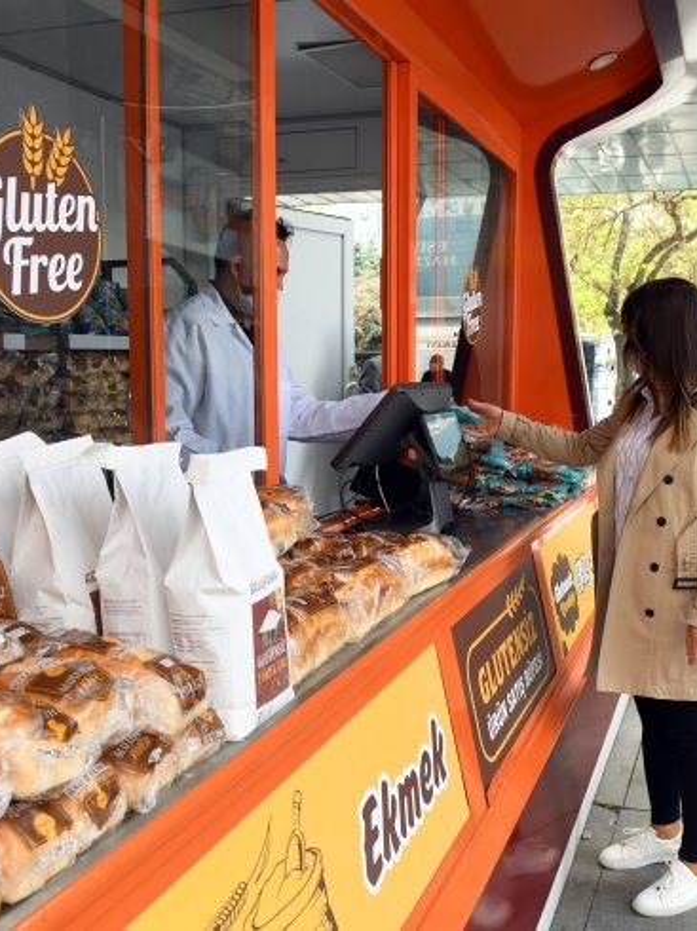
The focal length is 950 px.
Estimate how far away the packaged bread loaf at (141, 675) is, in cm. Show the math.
Edge pixels: (53, 652), (207, 700)
True span ≈ 20.3 cm
Apparent span = √((207 - 53)² + (700 - 652)²) = 161 px
Depth = focal length · true span / apparent span = 950 · 20.3 / 161 = 119.8 cm
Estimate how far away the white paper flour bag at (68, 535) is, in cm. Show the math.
Edge pixels: (72, 439), (53, 628)
True span ≈ 26.9 cm
Apparent span = √((72 - 53)² + (628 - 439)²) = 190 px
Depth = focal length · true span / apparent span = 950 · 26.9 / 190 = 134.5 cm
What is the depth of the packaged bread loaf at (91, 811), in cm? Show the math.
Edge pixels: (100, 760), (82, 852)
True span ≈ 10.2 cm
Apparent span = √((100 - 82)² + (852 - 760)²) = 94 px
Depth = focal length · true span / apparent span = 950 · 10.2 / 94 = 103.1 cm
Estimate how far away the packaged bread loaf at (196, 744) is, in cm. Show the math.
Edge pixels: (176, 758), (221, 724)
True span ≈ 7.3 cm
Apparent span = √((221 - 176)² + (758 - 724)²) = 56 px
Depth = focal length · true span / apparent span = 950 · 7.3 / 56 = 123.8 cm
